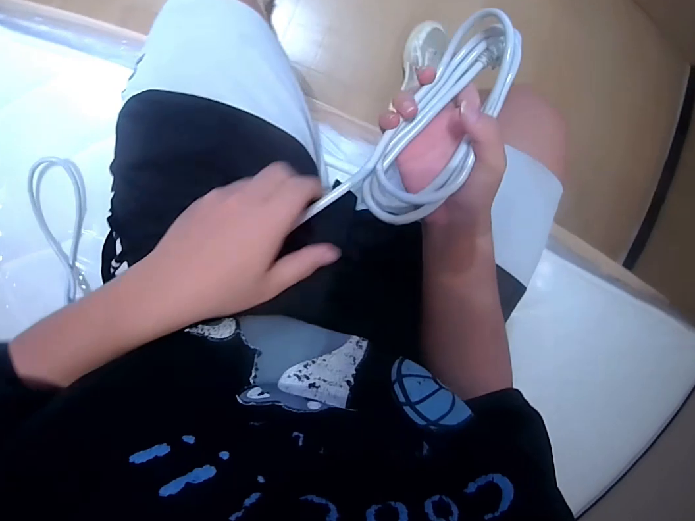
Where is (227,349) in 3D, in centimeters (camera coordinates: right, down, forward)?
(-8.7, 6.8, 28.7)

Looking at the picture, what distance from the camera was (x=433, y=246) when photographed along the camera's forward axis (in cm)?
34.5

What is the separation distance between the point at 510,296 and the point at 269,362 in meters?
0.27

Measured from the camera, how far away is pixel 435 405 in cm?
31.9

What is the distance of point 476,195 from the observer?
0.30 metres

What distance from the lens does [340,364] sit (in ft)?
1.05

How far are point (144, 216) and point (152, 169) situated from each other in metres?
0.05

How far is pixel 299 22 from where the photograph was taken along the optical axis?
0.80 metres

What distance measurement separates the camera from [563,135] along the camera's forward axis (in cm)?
119.9

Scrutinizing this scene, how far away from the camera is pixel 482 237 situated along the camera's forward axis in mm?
334

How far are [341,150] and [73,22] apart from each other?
1.591 feet

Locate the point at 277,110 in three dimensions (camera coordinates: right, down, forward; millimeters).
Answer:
(-63, -139, 354)

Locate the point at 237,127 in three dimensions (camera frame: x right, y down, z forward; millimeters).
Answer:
(-95, -116, 330)

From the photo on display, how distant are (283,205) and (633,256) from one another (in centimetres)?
135.6

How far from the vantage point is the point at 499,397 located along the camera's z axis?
0.37 metres

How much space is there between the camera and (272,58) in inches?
13.77
